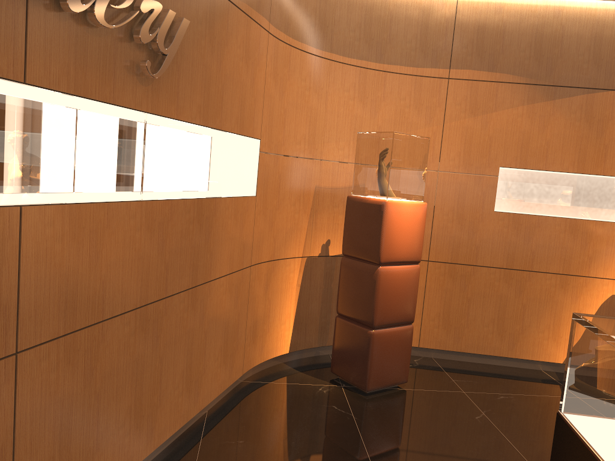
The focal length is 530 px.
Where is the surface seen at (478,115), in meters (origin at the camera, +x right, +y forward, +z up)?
(1.54, 4.79, 1.03)

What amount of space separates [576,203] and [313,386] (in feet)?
9.35

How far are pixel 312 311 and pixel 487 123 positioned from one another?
2307mm

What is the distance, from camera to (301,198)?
443 cm

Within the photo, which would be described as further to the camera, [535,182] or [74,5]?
[535,182]

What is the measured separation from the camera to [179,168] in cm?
278

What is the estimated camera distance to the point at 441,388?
4351 mm

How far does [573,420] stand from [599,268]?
3.45 metres

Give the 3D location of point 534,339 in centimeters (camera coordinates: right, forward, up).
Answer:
(210, 493, -101)

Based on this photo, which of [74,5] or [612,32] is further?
[612,32]

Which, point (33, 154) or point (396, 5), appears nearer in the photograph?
point (33, 154)

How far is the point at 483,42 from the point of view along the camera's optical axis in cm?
472

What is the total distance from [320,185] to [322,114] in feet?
1.95

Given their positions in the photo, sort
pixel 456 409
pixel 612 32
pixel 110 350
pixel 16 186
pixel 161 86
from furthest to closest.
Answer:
1. pixel 612 32
2. pixel 456 409
3. pixel 161 86
4. pixel 110 350
5. pixel 16 186

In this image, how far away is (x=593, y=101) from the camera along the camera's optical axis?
4681 millimetres

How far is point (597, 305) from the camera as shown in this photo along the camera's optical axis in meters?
4.85

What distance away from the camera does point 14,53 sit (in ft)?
5.57

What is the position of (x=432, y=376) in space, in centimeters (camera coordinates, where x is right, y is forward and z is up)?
(107, 459, -126)

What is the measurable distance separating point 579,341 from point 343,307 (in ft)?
8.18

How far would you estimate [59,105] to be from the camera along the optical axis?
6.28 feet

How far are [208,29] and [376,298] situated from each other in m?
2.20

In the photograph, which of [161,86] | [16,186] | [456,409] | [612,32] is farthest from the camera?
[612,32]

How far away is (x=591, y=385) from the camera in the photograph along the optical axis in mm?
1730
